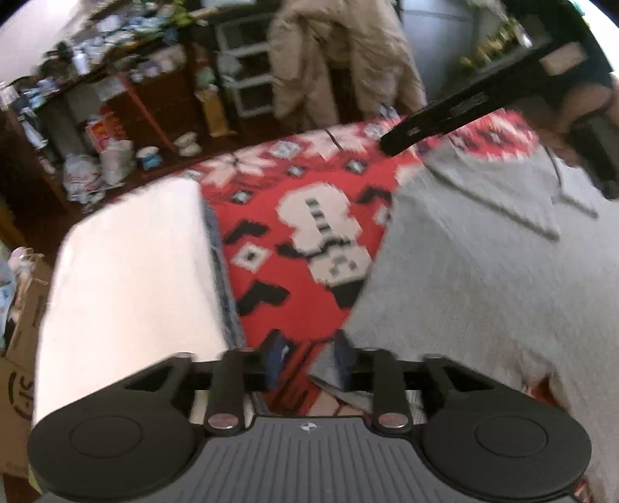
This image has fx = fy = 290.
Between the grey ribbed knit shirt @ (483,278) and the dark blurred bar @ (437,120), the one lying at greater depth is the grey ribbed knit shirt.
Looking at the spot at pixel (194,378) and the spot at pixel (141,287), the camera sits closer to the spot at pixel (194,378).
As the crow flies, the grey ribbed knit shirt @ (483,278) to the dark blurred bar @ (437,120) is 125 millimeters.
